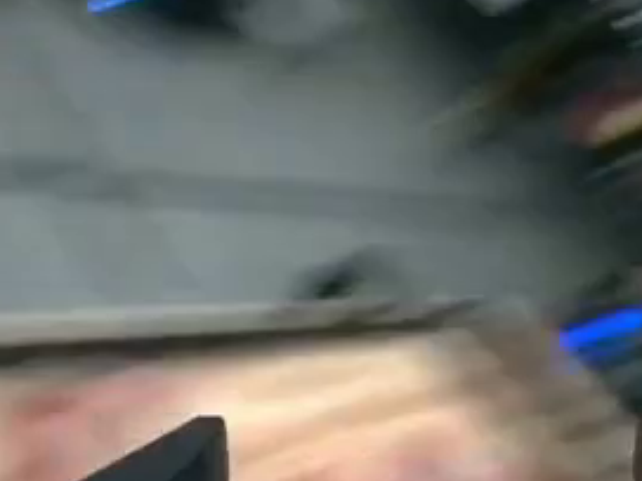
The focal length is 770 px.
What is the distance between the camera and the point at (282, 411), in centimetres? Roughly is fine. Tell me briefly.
In camera coordinates, the point at (282, 411) has a depth of 62 cm.
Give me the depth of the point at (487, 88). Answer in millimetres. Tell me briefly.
Looking through the camera, the point at (487, 88) is about 3853 mm away.
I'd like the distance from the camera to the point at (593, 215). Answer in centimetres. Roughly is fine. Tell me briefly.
The distance between the lens and the point at (593, 215) is 365 cm.
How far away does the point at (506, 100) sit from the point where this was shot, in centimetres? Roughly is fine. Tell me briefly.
Seen from the camera, the point at (506, 100) lies at a depth of 382 cm.
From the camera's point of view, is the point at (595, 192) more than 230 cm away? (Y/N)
Y
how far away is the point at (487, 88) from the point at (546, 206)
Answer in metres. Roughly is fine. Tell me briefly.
A string stretched from the point at (546, 206) to the point at (487, 88) would measure 0.66 m.
